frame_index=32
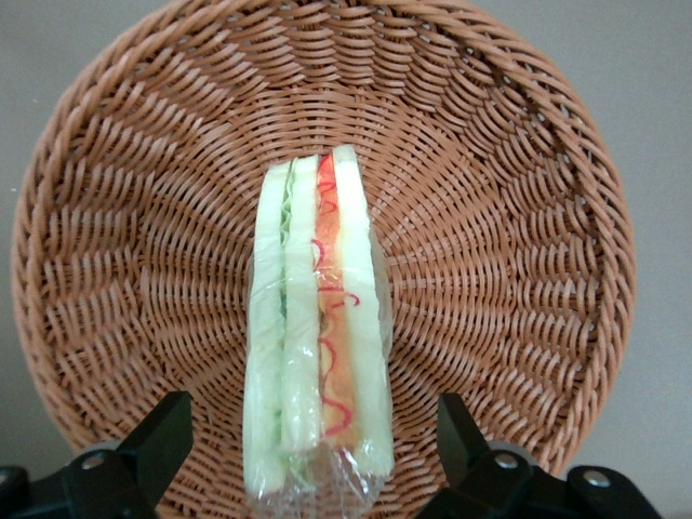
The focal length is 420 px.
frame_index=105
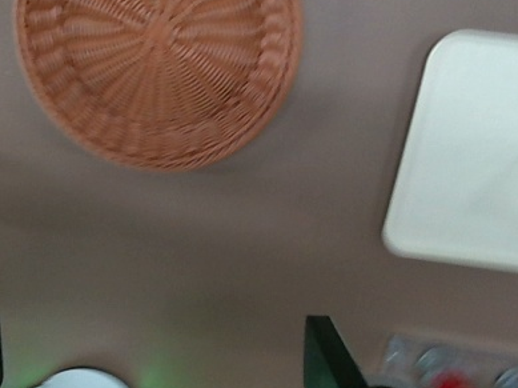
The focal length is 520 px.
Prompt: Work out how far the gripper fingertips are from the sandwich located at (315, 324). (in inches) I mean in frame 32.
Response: 1.3

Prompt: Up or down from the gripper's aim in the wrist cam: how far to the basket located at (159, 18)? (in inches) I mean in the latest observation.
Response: up 5.3

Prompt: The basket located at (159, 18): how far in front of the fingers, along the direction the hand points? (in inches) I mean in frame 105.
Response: 16.7

